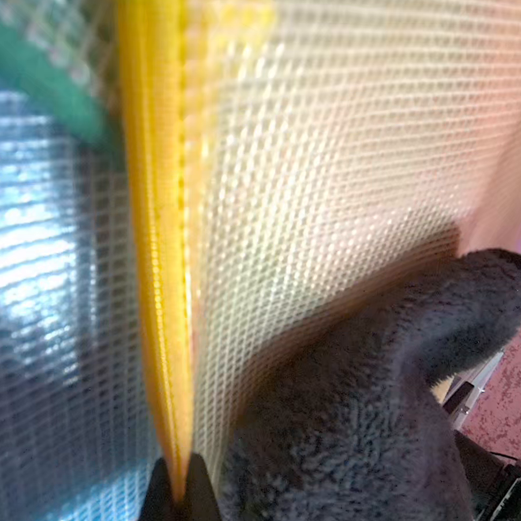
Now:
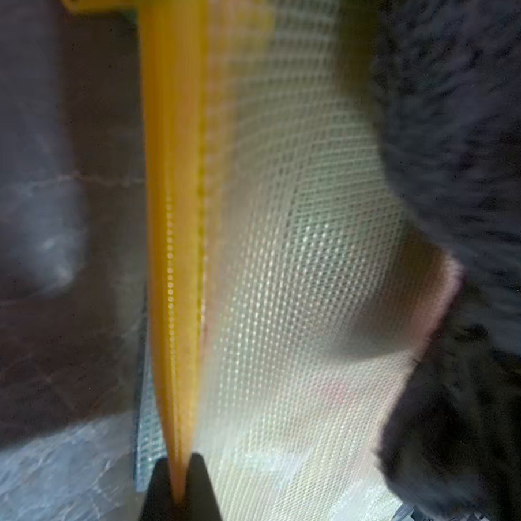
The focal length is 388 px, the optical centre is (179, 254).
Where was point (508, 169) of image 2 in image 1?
moved
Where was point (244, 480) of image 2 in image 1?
out of view
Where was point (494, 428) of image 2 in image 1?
moved
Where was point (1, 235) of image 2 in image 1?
moved
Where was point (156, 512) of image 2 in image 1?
on the gripper
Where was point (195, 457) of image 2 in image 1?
on the gripper
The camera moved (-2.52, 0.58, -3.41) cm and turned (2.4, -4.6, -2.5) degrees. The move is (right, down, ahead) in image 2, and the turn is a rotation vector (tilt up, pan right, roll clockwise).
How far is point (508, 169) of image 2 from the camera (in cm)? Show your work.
In image 1: it moved, so can't triangulate
Depth by eye: about 6.2 cm
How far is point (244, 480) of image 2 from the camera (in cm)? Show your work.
In image 1: out of view, so can't triangulate
Depth by eye: about 14.6 cm
